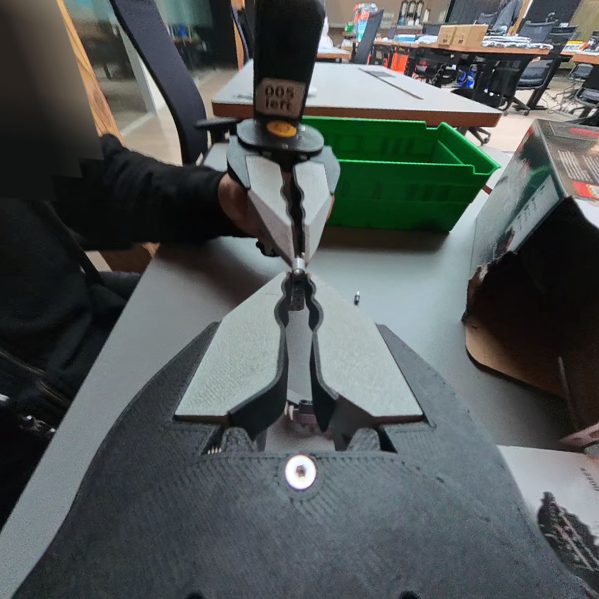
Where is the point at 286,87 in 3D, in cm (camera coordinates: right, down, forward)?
(-1.0, -17.0, 20.1)

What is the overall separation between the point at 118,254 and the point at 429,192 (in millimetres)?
1077

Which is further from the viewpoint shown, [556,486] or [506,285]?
[506,285]

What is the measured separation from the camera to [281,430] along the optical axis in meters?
0.199

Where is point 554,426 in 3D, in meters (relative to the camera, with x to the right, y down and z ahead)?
(0.211, 0.105, 0.208)

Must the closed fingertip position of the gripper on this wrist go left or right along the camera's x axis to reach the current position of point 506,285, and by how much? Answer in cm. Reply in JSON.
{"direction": "right", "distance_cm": 26.1}

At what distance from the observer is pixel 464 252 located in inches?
14.42

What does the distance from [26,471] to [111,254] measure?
3.053 feet

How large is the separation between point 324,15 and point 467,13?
7.029 meters

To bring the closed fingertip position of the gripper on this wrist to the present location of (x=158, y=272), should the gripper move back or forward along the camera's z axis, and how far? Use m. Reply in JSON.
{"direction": "forward", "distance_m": 0.164}

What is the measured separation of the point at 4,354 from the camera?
0.227 meters

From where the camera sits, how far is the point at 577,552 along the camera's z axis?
139 mm

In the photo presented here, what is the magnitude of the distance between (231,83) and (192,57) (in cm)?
562.5

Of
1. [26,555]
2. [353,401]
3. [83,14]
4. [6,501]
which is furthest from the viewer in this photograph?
[83,14]

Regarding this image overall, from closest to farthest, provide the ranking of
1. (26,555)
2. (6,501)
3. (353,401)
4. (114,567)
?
1. (114,567)
2. (353,401)
3. (26,555)
4. (6,501)

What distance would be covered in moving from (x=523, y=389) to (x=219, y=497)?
0.943ft

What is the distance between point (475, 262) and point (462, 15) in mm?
6986

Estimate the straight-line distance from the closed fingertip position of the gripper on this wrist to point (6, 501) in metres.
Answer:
0.333

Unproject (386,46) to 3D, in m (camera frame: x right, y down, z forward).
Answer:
(1.365, -3.996, 3.961)

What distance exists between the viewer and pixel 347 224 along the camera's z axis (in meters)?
0.401

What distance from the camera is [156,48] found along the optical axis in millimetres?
929

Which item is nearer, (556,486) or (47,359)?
(556,486)

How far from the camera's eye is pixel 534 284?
1.041ft

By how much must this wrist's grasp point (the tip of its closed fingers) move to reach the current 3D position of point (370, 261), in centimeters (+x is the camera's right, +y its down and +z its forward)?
(9.9, -3.8, 19.5)

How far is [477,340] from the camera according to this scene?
0.853 ft

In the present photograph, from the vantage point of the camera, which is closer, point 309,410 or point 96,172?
point 309,410

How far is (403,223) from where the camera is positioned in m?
0.395
